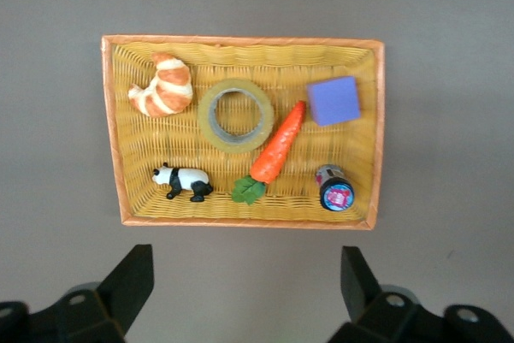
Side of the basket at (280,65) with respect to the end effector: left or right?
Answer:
Right
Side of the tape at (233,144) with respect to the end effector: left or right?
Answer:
Left
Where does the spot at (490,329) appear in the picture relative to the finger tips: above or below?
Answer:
Below
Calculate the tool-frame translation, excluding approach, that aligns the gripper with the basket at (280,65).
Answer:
Right by 3.0 cm, then up by 14.9 cm
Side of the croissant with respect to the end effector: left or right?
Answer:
Left
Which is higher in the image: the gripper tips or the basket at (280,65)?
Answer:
The basket at (280,65)
